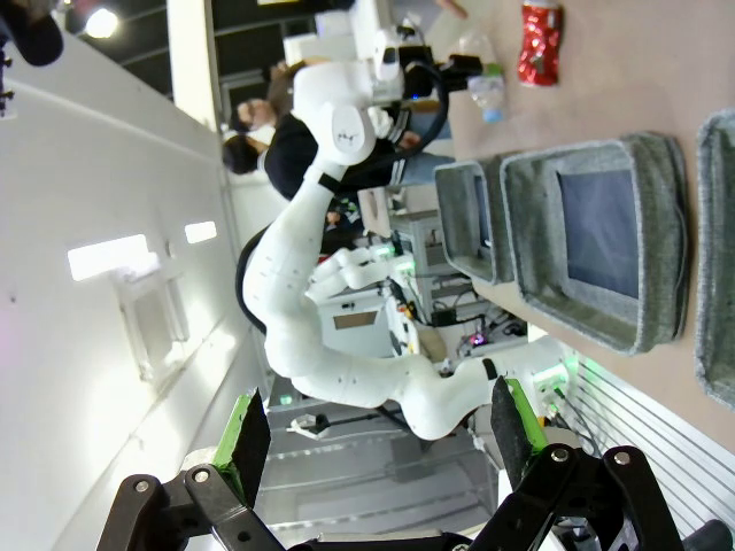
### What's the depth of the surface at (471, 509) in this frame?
10.9 ft

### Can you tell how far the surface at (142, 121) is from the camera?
10.3 ft

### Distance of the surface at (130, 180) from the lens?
9.3 ft

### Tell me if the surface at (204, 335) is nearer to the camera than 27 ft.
Yes

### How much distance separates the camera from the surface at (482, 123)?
2.6 ft

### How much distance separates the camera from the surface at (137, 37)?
13.9 ft

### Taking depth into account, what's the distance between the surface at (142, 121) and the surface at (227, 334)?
8.0 ft

